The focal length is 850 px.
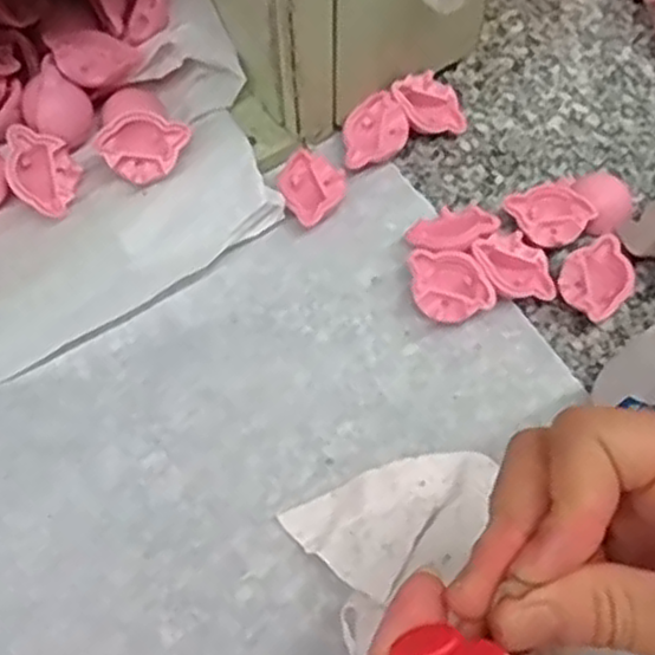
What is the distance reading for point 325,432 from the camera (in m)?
0.331

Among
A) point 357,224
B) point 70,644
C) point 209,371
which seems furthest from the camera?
point 357,224

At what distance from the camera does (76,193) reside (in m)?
0.356

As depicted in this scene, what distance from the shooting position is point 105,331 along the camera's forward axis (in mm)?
349

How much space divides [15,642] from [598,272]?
0.860 ft

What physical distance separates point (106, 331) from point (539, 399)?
0.178 meters

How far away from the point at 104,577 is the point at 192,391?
0.255 feet

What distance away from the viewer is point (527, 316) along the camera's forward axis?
359 millimetres

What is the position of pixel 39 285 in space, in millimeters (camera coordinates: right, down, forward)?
(-117, -17, 348)

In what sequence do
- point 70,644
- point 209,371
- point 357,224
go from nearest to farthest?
point 70,644, point 209,371, point 357,224

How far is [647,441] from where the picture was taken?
201 mm

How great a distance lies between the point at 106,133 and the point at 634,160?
235 millimetres

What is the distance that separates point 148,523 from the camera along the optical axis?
31.4 centimetres

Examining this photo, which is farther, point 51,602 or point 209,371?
point 209,371

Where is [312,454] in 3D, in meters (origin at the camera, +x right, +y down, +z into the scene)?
(-0.006, 0.049, 0.328)

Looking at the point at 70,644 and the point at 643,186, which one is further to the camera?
the point at 643,186

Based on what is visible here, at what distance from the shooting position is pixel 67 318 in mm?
344

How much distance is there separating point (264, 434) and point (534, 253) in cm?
13.5

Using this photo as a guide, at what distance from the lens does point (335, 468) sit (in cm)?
32.5

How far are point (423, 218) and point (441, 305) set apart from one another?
0.160 feet

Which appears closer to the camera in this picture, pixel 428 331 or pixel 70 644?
pixel 70 644

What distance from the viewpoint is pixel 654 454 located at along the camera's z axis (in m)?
0.200

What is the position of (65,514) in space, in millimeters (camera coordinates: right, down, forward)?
(-97, 69, 312)
